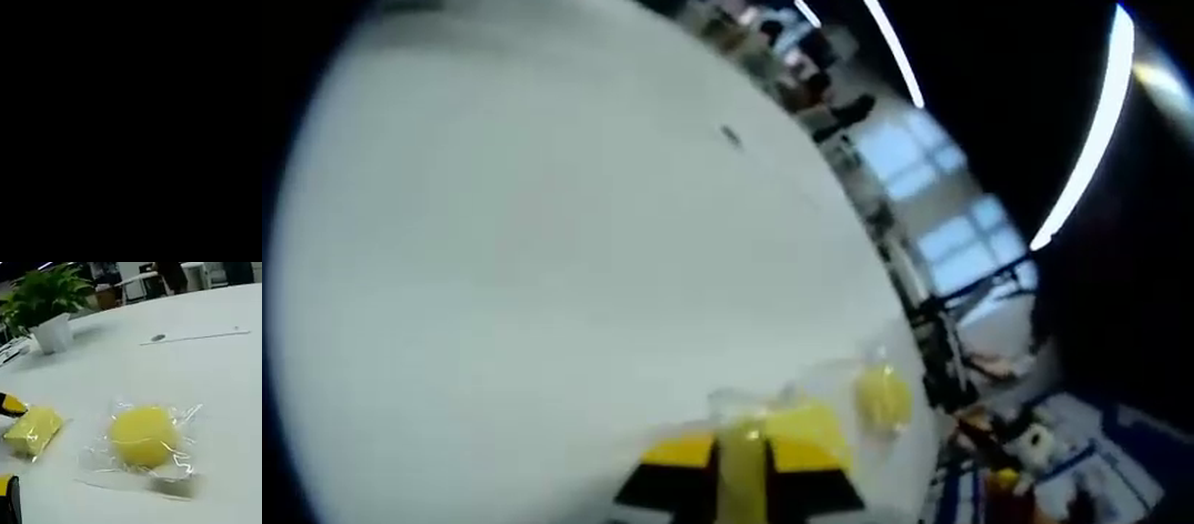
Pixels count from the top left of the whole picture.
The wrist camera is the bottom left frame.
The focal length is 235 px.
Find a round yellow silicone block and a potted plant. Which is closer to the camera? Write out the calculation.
Round yellow silicone block: at (143, 434), depth ≈ 25.5 cm
Potted plant: at (48, 300), depth ≈ 73.5 cm
Depths: 25.5 < 73.5
Answer: round yellow silicone block
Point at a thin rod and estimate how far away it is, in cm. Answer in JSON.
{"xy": [195, 336], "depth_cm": 56.8}
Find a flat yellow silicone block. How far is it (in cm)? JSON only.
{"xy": [34, 430], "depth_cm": 34.3}
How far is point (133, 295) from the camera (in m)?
4.42
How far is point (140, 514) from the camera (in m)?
0.21
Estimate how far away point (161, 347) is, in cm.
57.1
